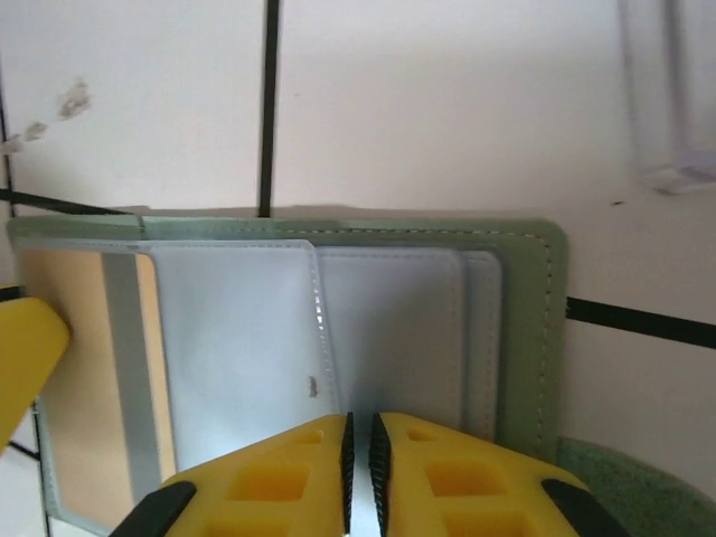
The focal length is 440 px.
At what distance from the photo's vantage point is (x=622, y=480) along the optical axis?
80 millimetres

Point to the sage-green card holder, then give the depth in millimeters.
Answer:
(520, 326), 80 millimeters

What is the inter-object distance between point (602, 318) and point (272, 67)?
81mm

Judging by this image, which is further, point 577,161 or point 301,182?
point 301,182

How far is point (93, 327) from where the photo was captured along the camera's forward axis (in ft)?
0.415

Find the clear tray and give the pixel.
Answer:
[672, 101]

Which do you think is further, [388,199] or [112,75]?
[112,75]

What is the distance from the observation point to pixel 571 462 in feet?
0.272

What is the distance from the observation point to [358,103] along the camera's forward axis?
87 millimetres

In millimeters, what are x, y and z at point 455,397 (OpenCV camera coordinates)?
(19, 24, 85)

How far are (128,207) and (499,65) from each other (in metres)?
0.099

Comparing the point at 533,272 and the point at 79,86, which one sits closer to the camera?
the point at 533,272

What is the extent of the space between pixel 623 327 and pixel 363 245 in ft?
0.162

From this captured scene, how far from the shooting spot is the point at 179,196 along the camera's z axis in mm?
112

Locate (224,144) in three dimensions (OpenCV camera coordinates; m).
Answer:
(-0.031, -0.030, 0.103)

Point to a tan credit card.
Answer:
[77,336]

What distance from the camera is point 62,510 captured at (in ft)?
0.527

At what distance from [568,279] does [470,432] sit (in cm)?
3.5

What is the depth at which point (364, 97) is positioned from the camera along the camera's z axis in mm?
86

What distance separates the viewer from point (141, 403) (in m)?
0.124
